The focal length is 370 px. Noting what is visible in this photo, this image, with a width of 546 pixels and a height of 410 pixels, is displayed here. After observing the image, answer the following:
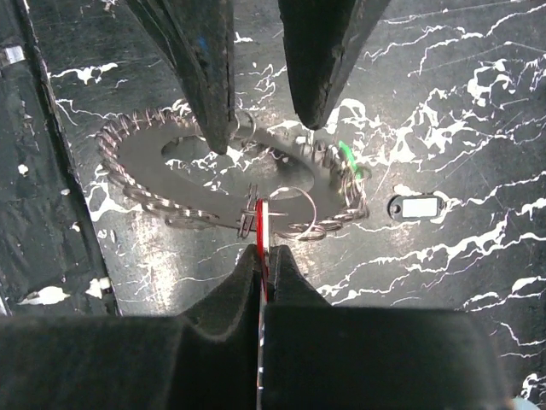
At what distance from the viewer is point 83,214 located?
267 mm

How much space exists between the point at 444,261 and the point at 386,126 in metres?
0.127

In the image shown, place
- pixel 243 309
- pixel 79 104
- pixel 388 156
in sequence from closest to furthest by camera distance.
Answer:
1. pixel 243 309
2. pixel 79 104
3. pixel 388 156

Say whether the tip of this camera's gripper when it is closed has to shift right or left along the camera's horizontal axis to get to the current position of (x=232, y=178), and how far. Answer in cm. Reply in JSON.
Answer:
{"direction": "left", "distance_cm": 2.8}

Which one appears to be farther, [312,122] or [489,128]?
[489,128]

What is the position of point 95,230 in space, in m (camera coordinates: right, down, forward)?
(-0.125, 0.018, 0.267)

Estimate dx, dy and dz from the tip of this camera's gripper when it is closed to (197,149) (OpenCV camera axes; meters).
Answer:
(-0.053, -0.059, 0.121)

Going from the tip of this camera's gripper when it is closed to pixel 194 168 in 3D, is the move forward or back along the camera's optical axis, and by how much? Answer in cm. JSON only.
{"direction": "forward", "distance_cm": 12.2}

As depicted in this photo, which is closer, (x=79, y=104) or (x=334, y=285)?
(x=79, y=104)

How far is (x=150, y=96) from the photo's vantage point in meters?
0.262

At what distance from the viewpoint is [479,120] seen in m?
0.302

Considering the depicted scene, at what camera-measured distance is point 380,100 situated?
0.287 meters

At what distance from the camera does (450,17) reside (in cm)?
28.9

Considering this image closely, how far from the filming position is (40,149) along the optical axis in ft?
0.845

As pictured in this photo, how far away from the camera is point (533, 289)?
1.083ft

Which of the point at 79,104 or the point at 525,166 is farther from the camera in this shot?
the point at 525,166

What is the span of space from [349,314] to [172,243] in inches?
10.08

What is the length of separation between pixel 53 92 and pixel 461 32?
30.8cm

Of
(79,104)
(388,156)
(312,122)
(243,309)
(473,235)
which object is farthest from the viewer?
(473,235)

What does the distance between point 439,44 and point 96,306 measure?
332 millimetres

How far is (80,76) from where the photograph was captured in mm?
254

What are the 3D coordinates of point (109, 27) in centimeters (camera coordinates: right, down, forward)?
(-11.0, -11.9, 25.3)

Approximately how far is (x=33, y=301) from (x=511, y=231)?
0.389 m

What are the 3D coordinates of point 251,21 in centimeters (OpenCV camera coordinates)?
(-1.5, -13.1, 26.6)

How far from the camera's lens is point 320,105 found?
0.411 ft

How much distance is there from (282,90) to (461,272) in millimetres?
217

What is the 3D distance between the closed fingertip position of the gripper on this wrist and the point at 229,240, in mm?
137
